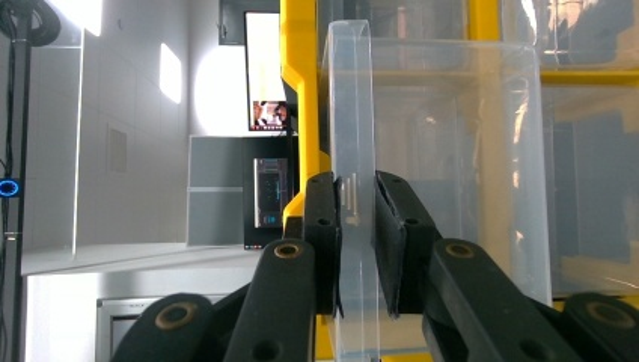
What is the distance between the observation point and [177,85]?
3451mm

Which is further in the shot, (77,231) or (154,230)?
(154,230)

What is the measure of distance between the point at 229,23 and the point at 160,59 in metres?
0.966

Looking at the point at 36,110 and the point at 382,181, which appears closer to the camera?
the point at 382,181

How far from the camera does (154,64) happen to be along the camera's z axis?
10.165ft

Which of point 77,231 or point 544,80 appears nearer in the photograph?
point 544,80

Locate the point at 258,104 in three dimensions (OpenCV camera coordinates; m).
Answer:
(-0.308, -0.380, 1.634)

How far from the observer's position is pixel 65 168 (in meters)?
2.051

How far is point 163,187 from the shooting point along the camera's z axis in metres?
3.080

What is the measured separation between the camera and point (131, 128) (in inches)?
107.14

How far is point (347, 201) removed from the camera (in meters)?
0.091

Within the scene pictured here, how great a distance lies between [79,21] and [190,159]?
0.878m

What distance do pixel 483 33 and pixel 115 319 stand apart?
5.012 feet

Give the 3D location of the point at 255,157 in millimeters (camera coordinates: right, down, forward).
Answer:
(-305, -110, 1546)

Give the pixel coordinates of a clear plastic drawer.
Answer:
[354,151]

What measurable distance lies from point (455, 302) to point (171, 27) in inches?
160.08

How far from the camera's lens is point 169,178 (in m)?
3.204

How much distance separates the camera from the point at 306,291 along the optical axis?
6.0 centimetres
